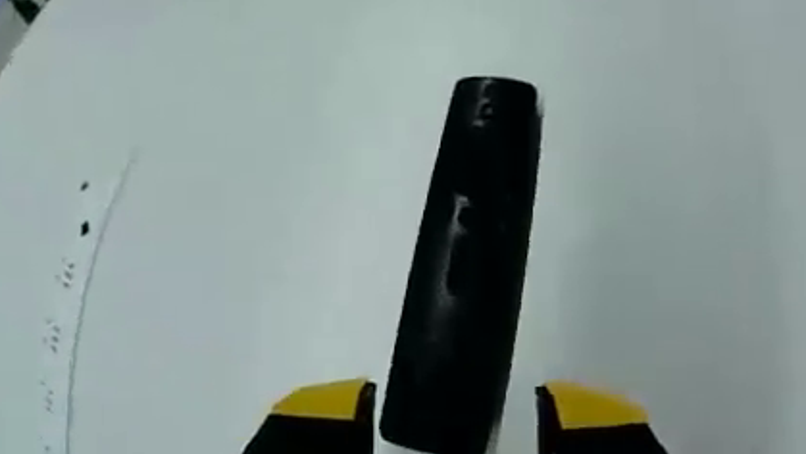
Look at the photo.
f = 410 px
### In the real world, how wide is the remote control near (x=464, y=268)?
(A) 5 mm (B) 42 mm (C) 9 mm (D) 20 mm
(B)

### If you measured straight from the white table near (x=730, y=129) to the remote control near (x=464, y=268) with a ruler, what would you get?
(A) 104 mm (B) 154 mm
(B)

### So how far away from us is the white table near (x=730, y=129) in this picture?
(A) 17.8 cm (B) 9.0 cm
(A)

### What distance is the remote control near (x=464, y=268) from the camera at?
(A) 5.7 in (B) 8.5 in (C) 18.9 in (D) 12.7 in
(A)

